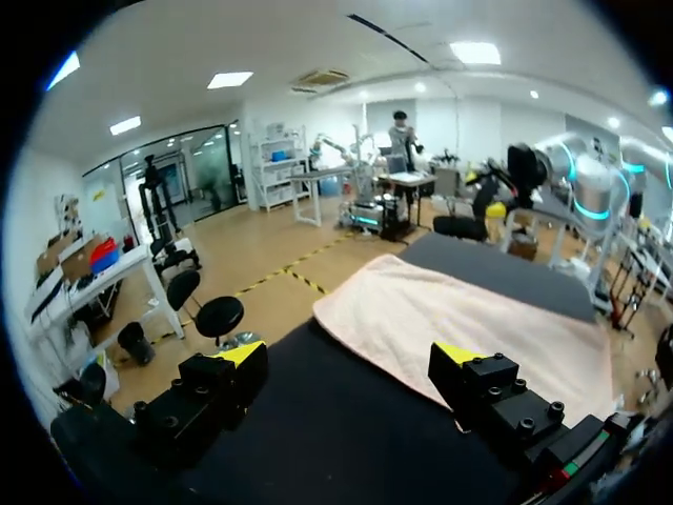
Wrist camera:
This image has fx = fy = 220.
From the lens, pixel x=513, y=190 is about 34 centimetres away.
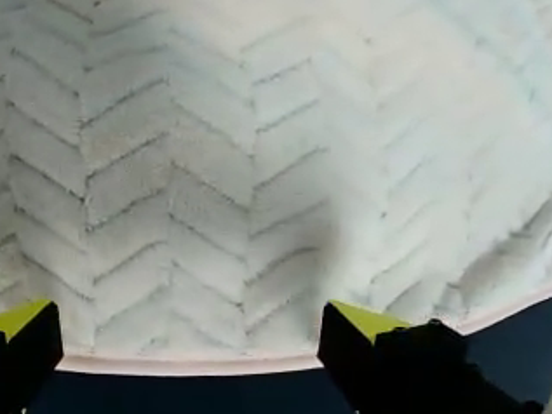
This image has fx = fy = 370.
From the lens, pixel x=202, y=91 is about 11 centimetres away.
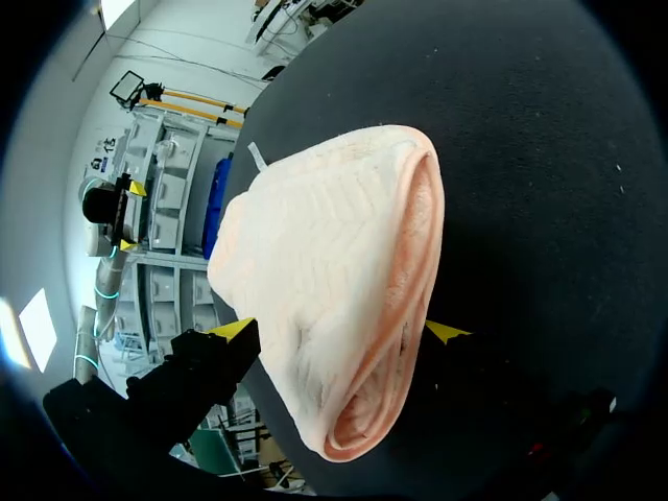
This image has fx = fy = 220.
From the lens, pixel x=233, y=81 is about 149 centimetres away.
